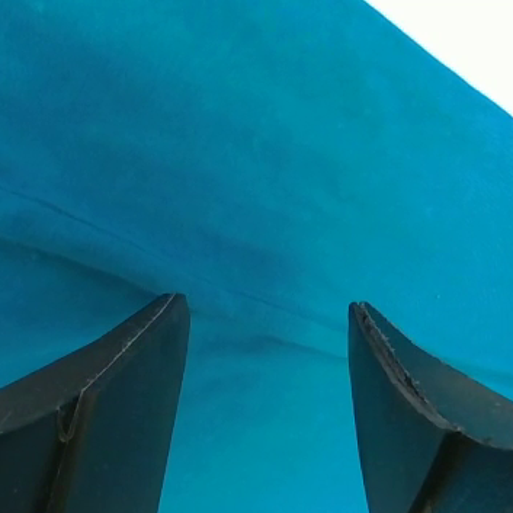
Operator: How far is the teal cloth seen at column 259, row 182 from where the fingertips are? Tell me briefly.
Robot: The teal cloth seen at column 259, row 182 sits 4.9 centimetres from the gripper's fingertips.
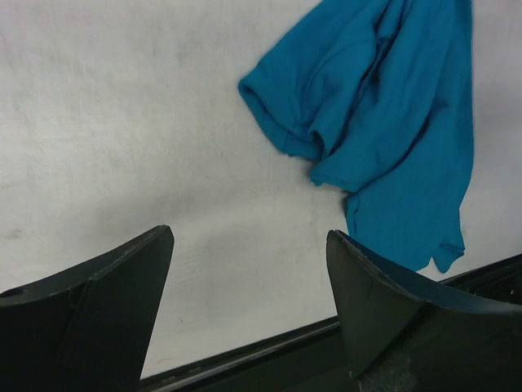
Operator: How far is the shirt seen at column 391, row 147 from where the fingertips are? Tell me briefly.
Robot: The shirt seen at column 391, row 147 sits 22.6 centimetres from the gripper's fingertips.
